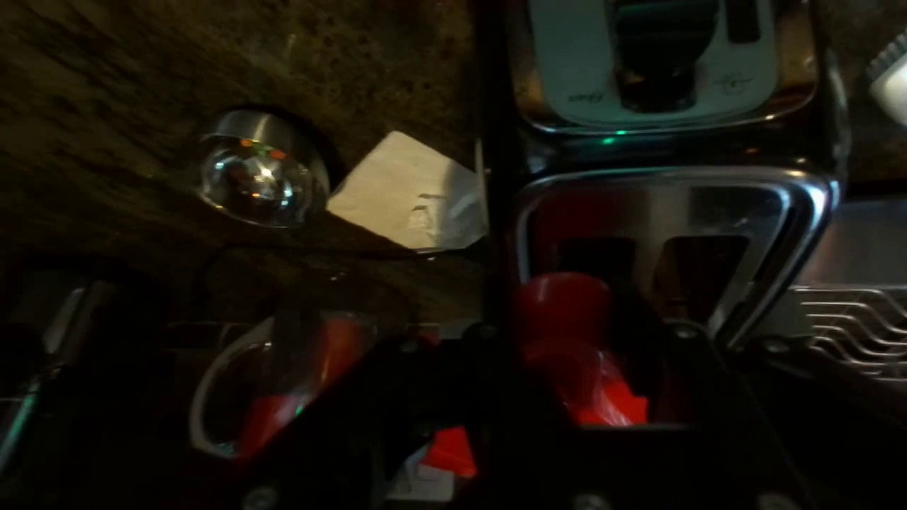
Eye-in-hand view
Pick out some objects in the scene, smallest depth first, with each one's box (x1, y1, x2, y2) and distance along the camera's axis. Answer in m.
1. white paper napkin: [327, 132, 485, 249], 0.518 m
2. metal wire rack: [791, 286, 907, 387], 0.562 m

